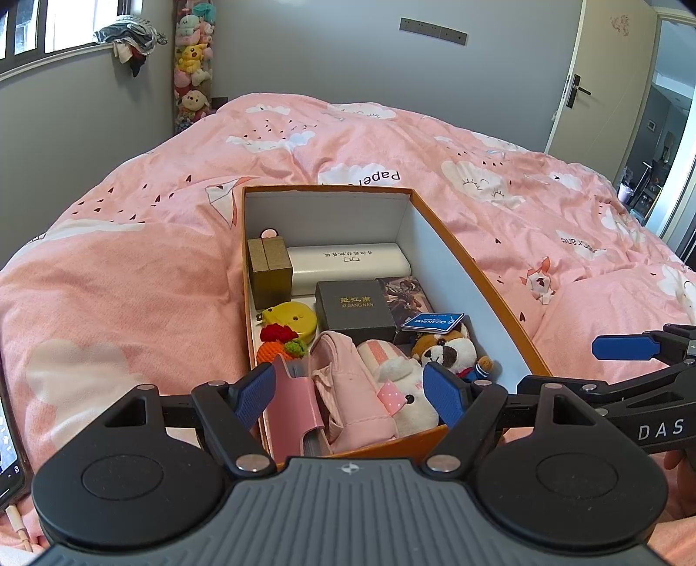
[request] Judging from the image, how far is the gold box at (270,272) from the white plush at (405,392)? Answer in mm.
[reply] Close to 177mm.
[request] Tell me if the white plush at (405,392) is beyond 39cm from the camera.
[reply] No
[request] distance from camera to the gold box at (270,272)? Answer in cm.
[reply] I'd say 32.2cm.
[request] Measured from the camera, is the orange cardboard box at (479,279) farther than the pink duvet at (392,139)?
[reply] No
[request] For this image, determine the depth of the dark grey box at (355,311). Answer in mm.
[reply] Its depth is about 335mm.
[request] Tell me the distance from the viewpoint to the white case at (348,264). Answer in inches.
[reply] Maybe 15.8in.
